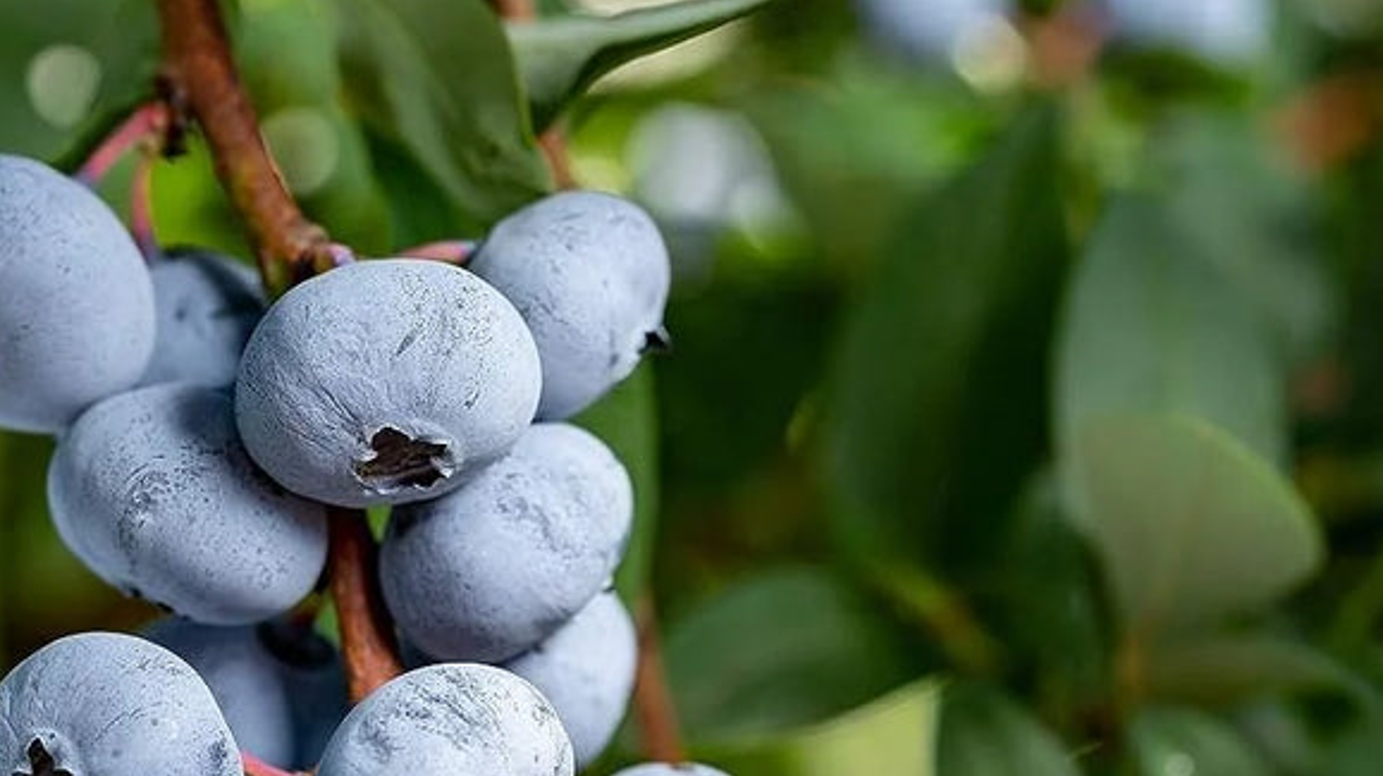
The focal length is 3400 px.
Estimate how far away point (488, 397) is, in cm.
17.1
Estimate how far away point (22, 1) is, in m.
0.251
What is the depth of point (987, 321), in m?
0.256
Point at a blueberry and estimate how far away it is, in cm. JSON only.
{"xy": [383, 383], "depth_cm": 16.7}
